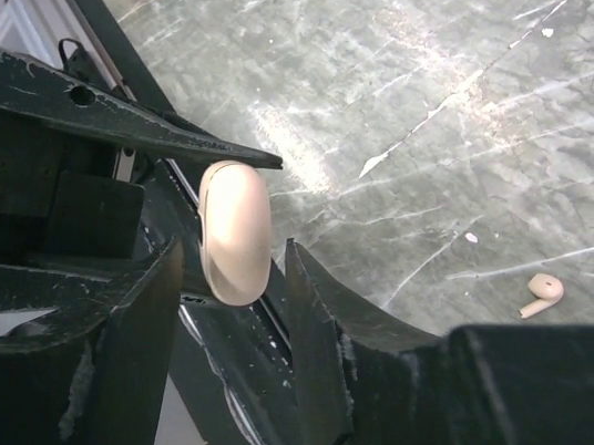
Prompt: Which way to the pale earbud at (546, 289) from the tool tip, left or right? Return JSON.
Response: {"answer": "right"}

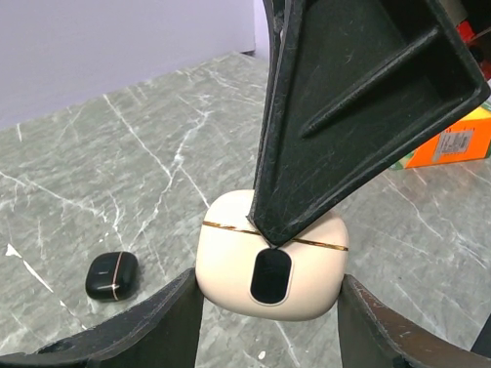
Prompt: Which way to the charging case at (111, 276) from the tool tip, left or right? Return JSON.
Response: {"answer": "left"}

